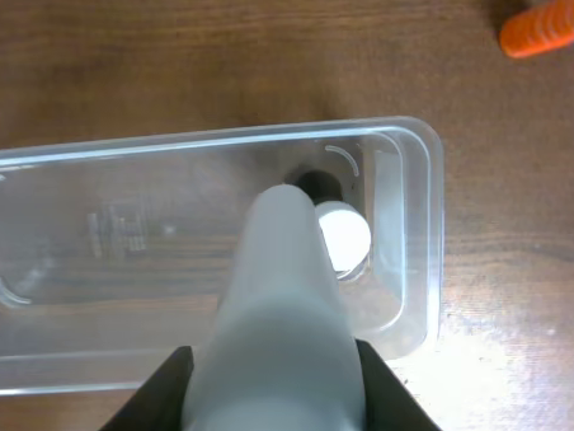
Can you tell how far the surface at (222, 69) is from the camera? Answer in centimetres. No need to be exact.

29 cm

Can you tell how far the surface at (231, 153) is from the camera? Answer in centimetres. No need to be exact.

30 cm

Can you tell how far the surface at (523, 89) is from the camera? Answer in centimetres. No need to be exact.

30 cm

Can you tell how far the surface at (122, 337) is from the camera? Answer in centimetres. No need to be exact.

32 cm

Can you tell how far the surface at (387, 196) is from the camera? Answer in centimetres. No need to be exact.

31 cm

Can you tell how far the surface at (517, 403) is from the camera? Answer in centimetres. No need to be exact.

36 cm

